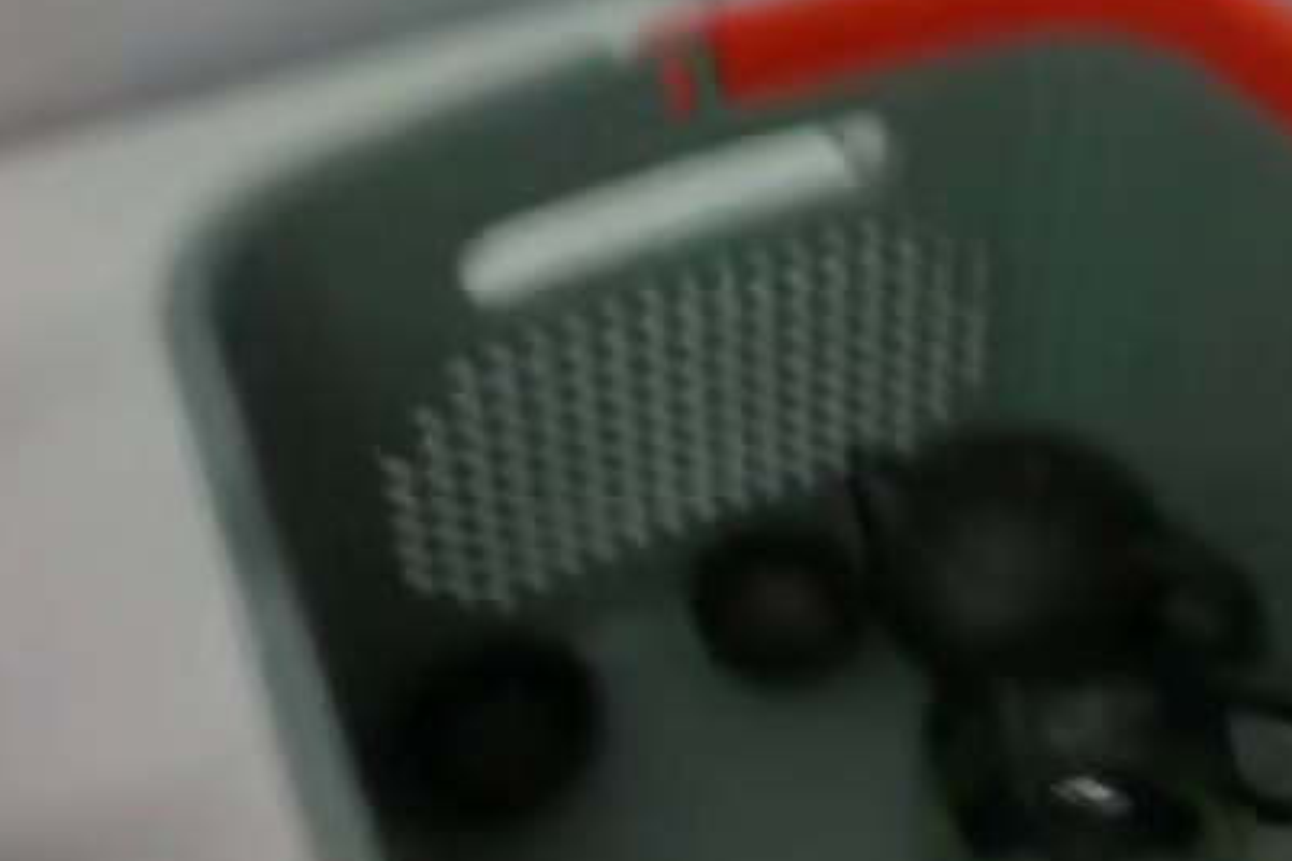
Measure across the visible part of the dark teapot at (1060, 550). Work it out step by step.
Physical size ≈ 8.9 cm
Edges: (867, 563), (1198, 542)
Apparent size = √((1198 - 867)² + (563 - 542)²) = 332 px
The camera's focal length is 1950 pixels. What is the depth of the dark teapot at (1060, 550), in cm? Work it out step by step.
Depth = focal length × physical size / apparent size = 1950 × 8.9 / 332 = 52.3 cm
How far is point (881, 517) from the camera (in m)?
0.53
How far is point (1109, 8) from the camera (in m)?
0.48
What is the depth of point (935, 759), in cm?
48.3
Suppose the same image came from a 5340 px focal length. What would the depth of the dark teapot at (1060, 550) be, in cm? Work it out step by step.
Depth = focal length × physical size / apparent size = 5340 × 8.9 / 332 = 143.2 cm
